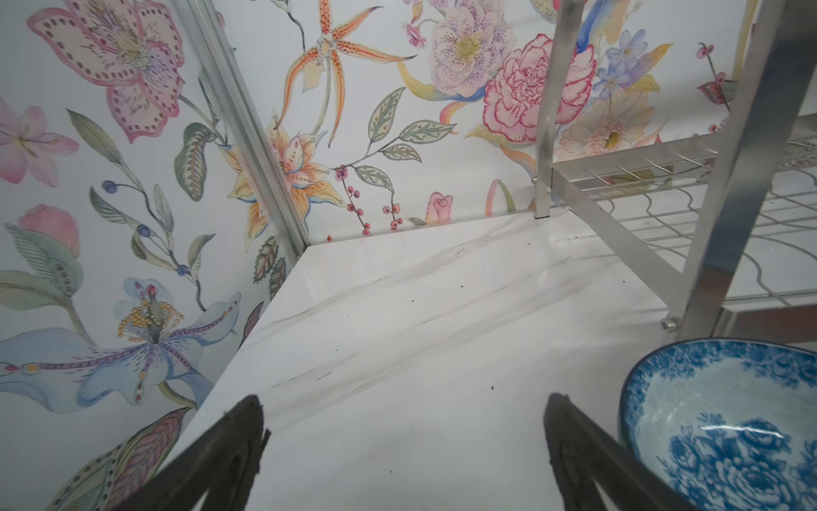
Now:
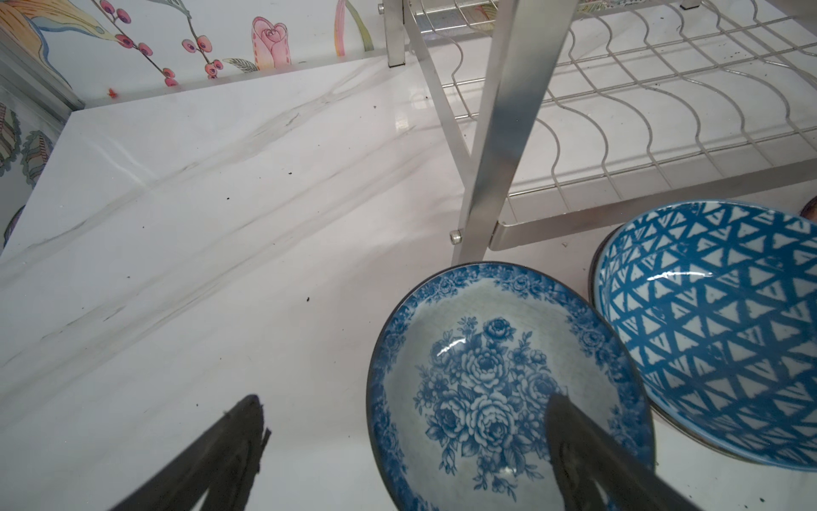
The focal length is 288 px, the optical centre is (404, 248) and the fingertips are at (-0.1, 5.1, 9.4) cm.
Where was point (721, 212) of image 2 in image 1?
out of view
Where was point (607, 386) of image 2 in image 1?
out of view
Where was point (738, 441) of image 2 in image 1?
out of view
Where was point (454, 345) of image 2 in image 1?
[700, 446]
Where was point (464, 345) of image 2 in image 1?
[713, 448]
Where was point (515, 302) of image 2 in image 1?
[778, 396]
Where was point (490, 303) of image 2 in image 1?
[739, 396]
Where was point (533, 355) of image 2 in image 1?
out of view
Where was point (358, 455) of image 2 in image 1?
out of view
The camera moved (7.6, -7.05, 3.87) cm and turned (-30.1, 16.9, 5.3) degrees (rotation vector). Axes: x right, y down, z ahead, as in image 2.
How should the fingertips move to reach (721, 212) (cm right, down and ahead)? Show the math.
Match in image 1: out of view, so can't triangulate
Depth by eye: about 16.1 cm
Right of the camera: about 17.8 cm
Down from the camera: about -1.8 cm
Offset = (right, down, depth) - fingertips = (17.8, -1.8, 16.1) - (-0.1, 5.1, 9.4) = (17.9, -6.9, 6.7) cm
Between the fingers? no
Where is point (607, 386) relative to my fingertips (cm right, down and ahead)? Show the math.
Match in image 1: out of view, so can't triangulate
Depth by eye: about 13.6 cm
Right of the camera: about 9.6 cm
Down from the camera: about 6.1 cm
Offset = (right, down, depth) - fingertips = (9.6, 6.1, 13.6) - (-0.1, 5.1, 9.4) = (9.7, 1.0, 4.2) cm
Between the fingers? no
